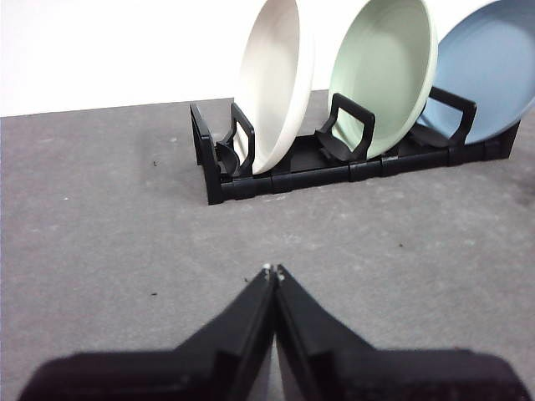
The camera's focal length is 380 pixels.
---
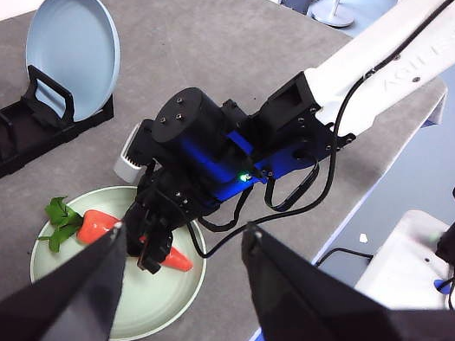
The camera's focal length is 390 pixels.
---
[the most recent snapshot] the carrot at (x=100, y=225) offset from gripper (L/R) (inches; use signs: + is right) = -4.2
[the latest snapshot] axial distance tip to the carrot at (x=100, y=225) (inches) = 12.6
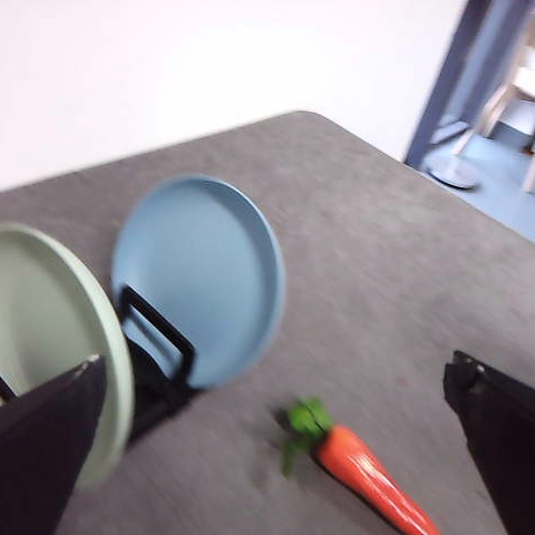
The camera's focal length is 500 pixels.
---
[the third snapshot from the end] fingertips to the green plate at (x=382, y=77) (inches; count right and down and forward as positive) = 5.4, -1.9, 15.9
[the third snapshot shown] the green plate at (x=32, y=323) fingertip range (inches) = 14.7
